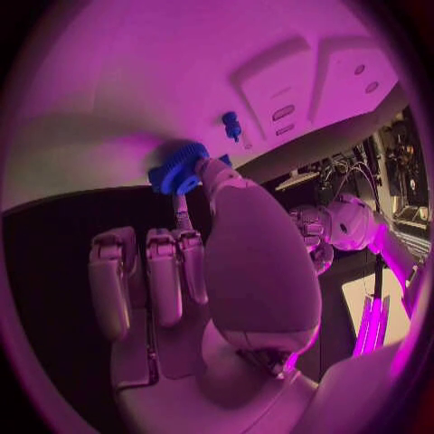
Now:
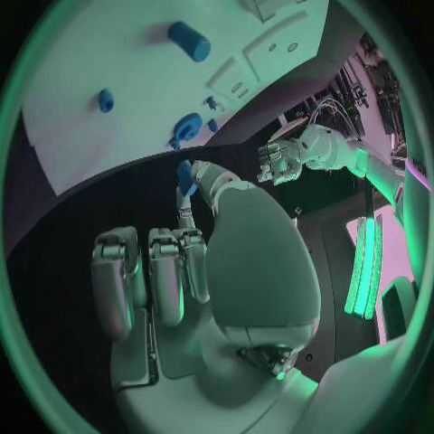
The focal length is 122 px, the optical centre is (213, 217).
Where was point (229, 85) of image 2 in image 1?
[272, 102]
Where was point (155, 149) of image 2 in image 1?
[126, 180]
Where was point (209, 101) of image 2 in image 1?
[228, 121]
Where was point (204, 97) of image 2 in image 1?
[222, 107]
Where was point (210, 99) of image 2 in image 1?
[231, 116]
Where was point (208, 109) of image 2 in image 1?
[223, 137]
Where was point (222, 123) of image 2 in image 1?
[238, 164]
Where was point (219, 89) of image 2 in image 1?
[251, 102]
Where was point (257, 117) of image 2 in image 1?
[279, 165]
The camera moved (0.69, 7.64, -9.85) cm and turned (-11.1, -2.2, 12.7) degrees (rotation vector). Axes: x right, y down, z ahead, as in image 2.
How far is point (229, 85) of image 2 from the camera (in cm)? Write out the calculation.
Same point in image 1: (272, 102)
Lens distortion: too large to triangulate
Estimated depth: about 15.5 cm
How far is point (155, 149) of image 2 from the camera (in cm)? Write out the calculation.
Same point in image 1: (126, 180)
Lens distortion: too large to triangulate
Estimated depth: about 22.4 cm
